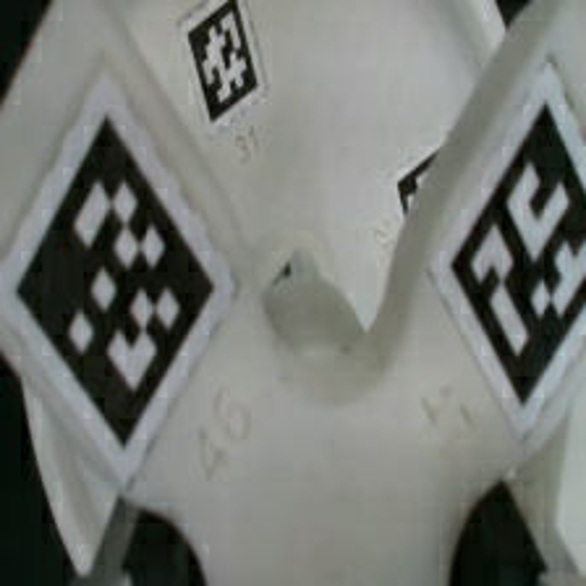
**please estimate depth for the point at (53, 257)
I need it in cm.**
4.4 cm

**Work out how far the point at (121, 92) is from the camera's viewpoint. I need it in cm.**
4.2 cm

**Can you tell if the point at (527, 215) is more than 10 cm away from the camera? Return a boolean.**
false

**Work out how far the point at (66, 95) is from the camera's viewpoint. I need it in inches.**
1.6 in

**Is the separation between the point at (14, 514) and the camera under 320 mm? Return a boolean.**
true

